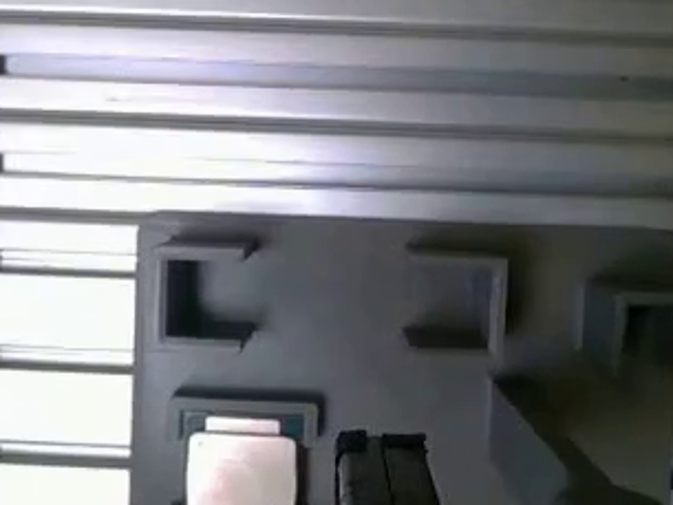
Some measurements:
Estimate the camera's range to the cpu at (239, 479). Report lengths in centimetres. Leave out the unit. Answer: 34.0
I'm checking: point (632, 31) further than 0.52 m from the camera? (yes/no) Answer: no
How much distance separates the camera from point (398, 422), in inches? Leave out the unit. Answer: 13.9
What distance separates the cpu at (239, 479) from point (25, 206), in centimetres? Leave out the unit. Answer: 14.0
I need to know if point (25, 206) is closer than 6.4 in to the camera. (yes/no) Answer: no
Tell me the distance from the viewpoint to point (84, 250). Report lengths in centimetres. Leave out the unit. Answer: 35.4
